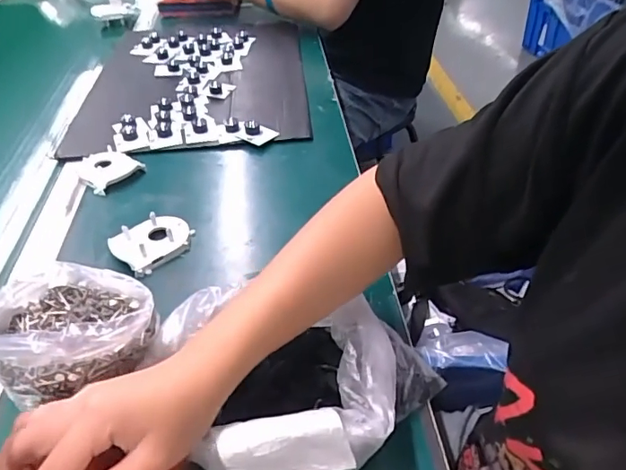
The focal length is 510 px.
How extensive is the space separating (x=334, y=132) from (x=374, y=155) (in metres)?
0.542

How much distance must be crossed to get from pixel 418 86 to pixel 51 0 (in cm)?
110.4

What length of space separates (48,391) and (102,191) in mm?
340

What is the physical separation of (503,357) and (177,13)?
0.924m

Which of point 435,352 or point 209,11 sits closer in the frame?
point 435,352

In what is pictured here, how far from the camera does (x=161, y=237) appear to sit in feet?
1.823

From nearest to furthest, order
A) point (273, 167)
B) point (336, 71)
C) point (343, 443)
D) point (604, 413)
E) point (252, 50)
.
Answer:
point (604, 413), point (343, 443), point (273, 167), point (252, 50), point (336, 71)

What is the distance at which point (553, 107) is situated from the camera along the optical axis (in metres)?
0.271

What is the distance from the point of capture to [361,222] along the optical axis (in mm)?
375

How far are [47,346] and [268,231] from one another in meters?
0.290

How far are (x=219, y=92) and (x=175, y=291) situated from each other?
0.397 metres

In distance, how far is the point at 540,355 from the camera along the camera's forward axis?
259 millimetres

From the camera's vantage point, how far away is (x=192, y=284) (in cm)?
51.4

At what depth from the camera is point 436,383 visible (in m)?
0.405

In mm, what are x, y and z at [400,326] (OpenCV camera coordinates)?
(85, 89, 492)

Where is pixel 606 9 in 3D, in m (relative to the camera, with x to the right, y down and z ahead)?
(0.811, -0.623, 1.401)

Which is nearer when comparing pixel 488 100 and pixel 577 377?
pixel 577 377

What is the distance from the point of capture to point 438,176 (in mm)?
344

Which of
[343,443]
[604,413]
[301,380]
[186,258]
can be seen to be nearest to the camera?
[604,413]

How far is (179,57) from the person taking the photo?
2.978 feet

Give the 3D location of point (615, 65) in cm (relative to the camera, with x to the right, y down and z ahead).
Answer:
(14.3, -8.1, 24.1)

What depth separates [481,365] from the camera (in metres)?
0.589

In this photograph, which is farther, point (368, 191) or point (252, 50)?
point (252, 50)
